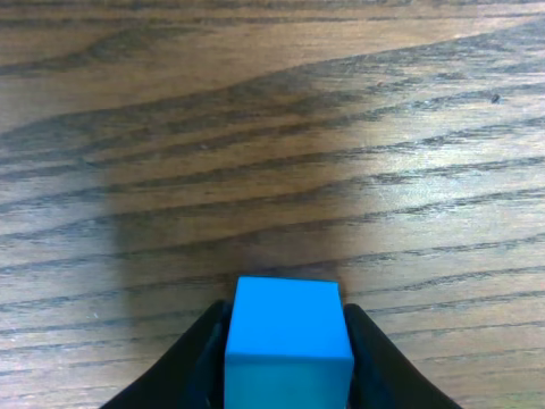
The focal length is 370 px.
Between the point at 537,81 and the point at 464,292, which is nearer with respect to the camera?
the point at 537,81

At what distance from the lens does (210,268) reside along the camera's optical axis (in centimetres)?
9.4

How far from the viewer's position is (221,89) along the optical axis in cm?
7.8

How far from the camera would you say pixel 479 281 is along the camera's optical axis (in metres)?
0.095

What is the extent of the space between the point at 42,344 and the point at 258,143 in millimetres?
83

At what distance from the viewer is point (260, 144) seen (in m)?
0.082

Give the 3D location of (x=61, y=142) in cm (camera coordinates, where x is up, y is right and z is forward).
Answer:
(1.4, -4.6, 8.3)

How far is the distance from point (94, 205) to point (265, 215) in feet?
0.131

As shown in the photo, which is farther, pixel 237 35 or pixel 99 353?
pixel 99 353

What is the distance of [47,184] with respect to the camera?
8.6cm

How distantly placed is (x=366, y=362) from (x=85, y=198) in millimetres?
71

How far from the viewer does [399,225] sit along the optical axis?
8.9 cm

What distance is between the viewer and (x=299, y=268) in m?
0.094

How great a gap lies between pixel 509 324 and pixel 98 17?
0.124m

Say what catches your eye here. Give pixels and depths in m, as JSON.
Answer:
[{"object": "blue cube", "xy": [287, 319], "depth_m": 0.082}]

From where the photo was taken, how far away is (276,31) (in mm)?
74

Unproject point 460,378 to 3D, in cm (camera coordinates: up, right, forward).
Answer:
(-5.2, 5.6, 10.8)
